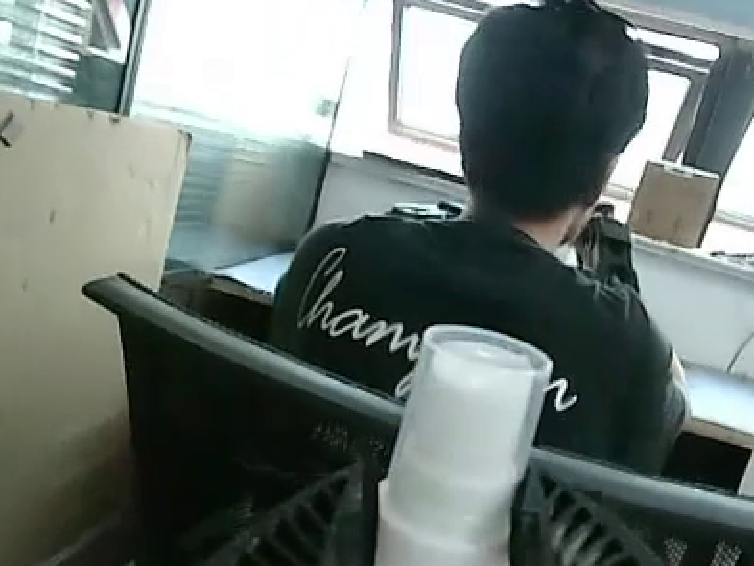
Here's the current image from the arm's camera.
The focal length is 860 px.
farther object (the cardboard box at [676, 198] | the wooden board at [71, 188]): The cardboard box
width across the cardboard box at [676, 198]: 0.17 m
